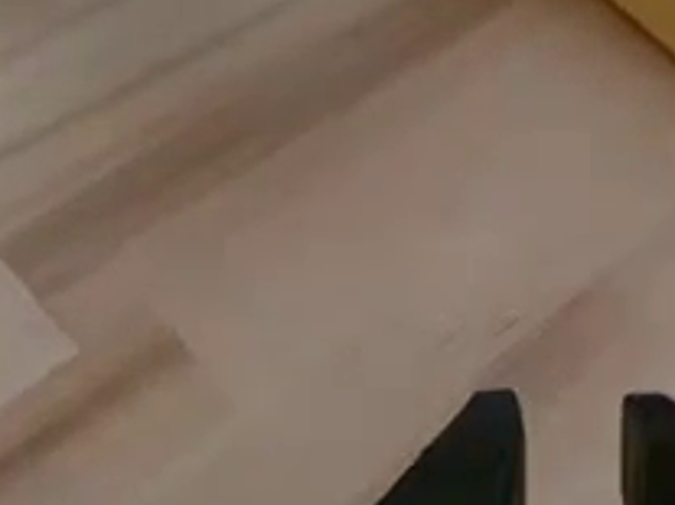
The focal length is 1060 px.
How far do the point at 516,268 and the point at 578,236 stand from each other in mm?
30

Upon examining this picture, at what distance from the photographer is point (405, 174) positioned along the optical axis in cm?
39.2

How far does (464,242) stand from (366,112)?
0.207ft

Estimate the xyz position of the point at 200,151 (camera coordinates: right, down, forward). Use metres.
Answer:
(-0.047, -0.036, 0.382)

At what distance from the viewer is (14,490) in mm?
321

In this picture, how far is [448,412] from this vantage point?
35.4cm

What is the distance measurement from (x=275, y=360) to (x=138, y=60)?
0.408ft

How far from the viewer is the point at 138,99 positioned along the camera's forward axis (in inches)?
15.23

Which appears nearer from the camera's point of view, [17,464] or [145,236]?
[17,464]

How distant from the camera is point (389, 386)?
354mm

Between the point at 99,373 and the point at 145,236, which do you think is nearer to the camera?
the point at 99,373

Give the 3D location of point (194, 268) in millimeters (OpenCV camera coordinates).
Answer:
(-46, 5, 362)

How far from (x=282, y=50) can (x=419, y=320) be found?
119 millimetres

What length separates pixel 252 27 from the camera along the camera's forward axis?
41.0 cm

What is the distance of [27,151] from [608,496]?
0.747 feet

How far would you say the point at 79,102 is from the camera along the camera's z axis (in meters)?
0.38

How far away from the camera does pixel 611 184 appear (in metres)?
0.41

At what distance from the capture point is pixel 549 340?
372mm

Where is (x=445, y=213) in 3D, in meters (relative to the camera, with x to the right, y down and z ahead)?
(0.041, -0.014, 0.388)

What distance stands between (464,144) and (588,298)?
2.97 inches
